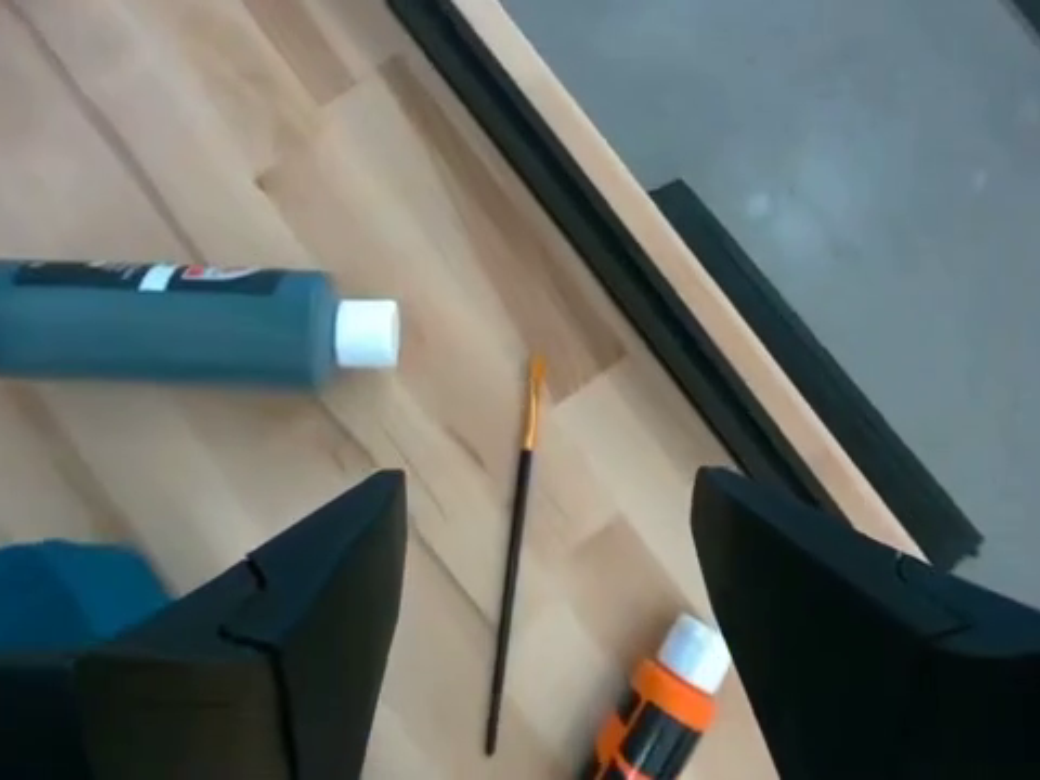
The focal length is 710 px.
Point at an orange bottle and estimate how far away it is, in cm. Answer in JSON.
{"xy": [659, 698], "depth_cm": 27.5}
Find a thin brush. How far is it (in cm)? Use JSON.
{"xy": [510, 566], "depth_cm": 30.6}
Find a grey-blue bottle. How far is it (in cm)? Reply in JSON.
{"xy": [159, 326], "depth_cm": 27.0}
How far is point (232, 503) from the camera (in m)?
0.308
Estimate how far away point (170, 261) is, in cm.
31.6
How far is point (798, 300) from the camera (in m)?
1.199
